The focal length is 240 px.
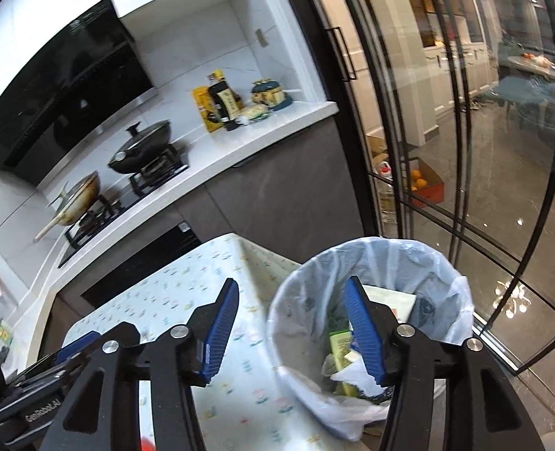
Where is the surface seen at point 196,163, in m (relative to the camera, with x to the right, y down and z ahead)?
(-0.278, -0.210, 0.795)

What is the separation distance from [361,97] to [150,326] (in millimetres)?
958

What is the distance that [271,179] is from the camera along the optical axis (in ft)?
2.727

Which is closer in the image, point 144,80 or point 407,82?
point 407,82

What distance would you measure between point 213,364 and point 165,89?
128.9 centimetres

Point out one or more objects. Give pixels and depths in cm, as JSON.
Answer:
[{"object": "bin", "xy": [389, 246], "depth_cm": 32.1}, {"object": "green carton", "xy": [341, 349], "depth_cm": 38.2}]

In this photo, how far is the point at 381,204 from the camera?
1123 mm

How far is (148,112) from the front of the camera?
1.019 meters

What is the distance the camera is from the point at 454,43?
0.287 meters

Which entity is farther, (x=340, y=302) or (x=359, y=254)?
(x=340, y=302)

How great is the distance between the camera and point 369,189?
1031mm

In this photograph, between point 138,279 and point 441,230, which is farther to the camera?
point 138,279

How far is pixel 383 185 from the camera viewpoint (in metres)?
1.053

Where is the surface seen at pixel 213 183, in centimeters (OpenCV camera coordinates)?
(-20.6, -13.3, 76.3)

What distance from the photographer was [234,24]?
94.6 cm

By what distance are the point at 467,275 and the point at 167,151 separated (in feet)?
3.943

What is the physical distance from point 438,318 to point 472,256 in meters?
0.483

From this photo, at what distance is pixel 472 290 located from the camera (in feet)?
2.083
